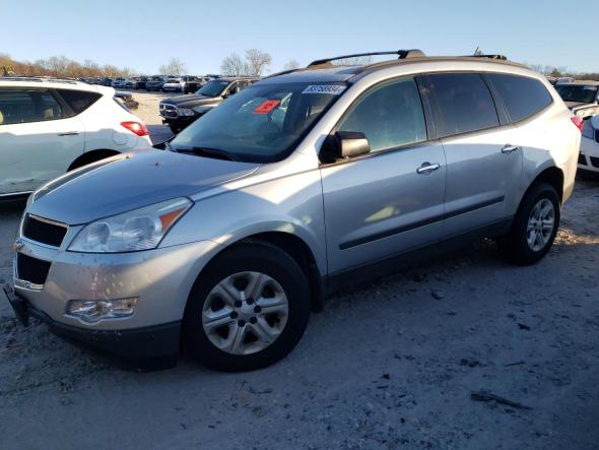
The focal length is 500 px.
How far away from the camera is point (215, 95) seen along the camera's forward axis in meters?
15.6

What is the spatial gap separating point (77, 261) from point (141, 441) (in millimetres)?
950

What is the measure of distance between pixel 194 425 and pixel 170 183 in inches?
52.4

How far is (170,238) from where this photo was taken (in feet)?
8.55

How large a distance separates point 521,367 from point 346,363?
3.45 ft

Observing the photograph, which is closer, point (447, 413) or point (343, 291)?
point (447, 413)

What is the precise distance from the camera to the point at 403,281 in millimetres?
4332

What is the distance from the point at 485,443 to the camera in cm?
241

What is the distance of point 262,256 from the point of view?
2.88m

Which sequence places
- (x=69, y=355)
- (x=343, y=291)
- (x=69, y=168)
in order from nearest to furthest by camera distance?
(x=69, y=355)
(x=343, y=291)
(x=69, y=168)

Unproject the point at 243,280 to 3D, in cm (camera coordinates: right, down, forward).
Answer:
(-32, 32, 289)

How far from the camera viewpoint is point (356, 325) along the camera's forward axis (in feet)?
11.8

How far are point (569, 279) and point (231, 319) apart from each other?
3.07 m

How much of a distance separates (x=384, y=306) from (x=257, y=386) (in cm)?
138

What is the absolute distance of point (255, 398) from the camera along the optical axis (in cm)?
279

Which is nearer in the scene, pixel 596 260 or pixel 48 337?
pixel 48 337

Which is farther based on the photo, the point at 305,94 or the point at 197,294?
the point at 305,94

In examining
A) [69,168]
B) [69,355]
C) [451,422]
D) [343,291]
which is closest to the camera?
[451,422]

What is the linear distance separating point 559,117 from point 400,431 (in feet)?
11.7

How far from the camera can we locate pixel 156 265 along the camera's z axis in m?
2.56

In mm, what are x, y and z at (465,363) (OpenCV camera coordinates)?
(1020, 849, 3093)

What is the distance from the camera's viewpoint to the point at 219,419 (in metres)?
2.63

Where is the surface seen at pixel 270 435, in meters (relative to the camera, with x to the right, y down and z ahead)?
(-0.14, 1.04, 2.50)
